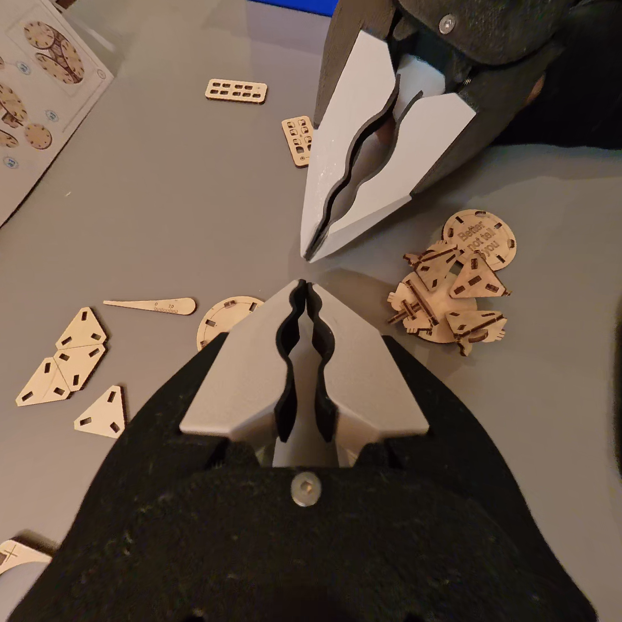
<question>The point at (x=388, y=58) is how far from the camera?
[a] 114 millimeters [b] 28 millimeters [c] 56 millimeters</question>
<answer>[a] 114 millimeters</answer>
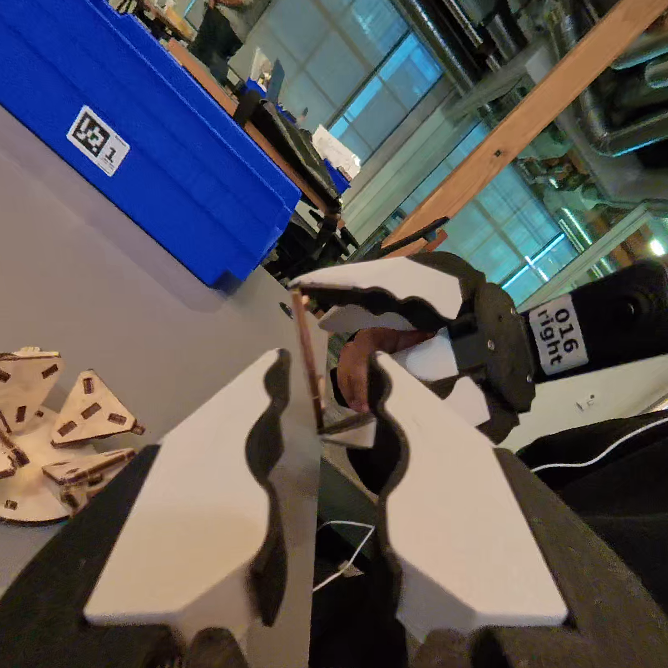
<question>The point at (x=642, y=384) is how far from the camera?
[a] 2796 millimeters [b] 6268 millimeters [c] 4186 millimeters [d] 1867 millimeters</question>
<answer>[a] 2796 millimeters</answer>
